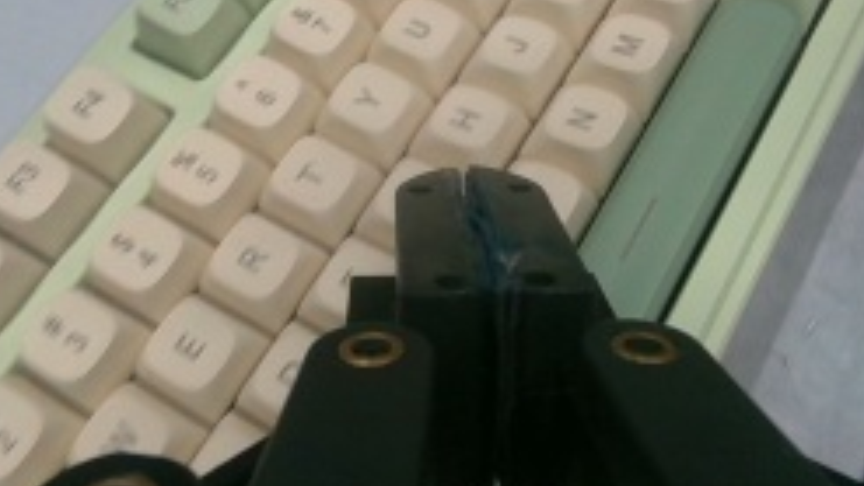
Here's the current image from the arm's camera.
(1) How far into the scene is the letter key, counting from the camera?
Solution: The camera is 14.4 cm from the letter key.
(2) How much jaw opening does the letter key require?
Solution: 1.7 cm or so.
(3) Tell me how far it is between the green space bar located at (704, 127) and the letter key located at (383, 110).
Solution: Roughly 5.9 cm.
